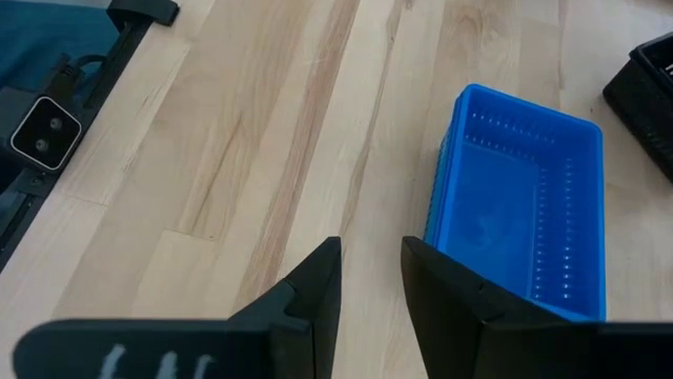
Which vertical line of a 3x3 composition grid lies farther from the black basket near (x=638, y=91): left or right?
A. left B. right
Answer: A. left
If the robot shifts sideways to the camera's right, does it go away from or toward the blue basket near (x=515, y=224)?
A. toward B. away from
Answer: A. toward
